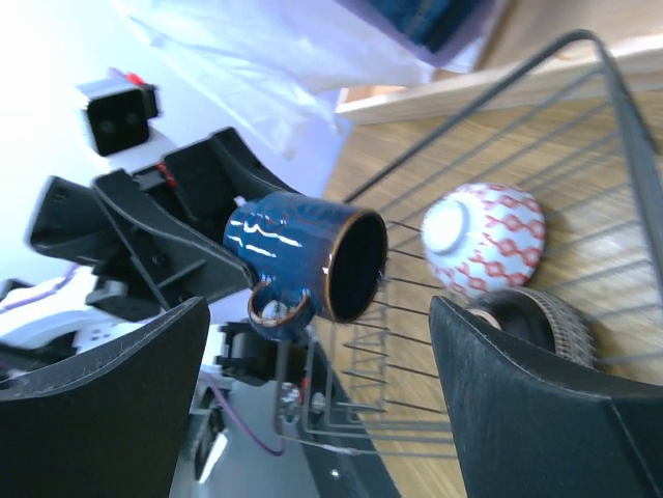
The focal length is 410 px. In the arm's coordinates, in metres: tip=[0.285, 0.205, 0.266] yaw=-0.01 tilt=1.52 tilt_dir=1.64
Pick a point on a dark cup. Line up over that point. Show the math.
Dark cup: pixel (316, 251)
Spot straight below the gripper: (647, 400)
Error right in the image ≈ -0.025 m
Error up in the image ≈ 0.044 m
Image right, in the arm's axes = (cos(yaw), sin(yaw)) = (cos(-0.01), sin(-0.01)) = (1.000, -0.010)
Image up, in the arm's axes = (-sin(yaw), cos(yaw)) = (0.010, 1.000)
Move = error right * image right + error up * image up = -0.025 * (1.000, -0.010) + 0.044 * (0.010, 1.000) = (-0.025, 0.044) m
Goal = tip + move = (0.285, 0.205) + (-0.025, 0.044) = (0.260, 0.249) m
Distance to move = sqrt((-0.025)^2 + 0.044^2) = 0.051 m
Lined up before moving (within 0.02 m)? 0.051 >= 0.02, so no
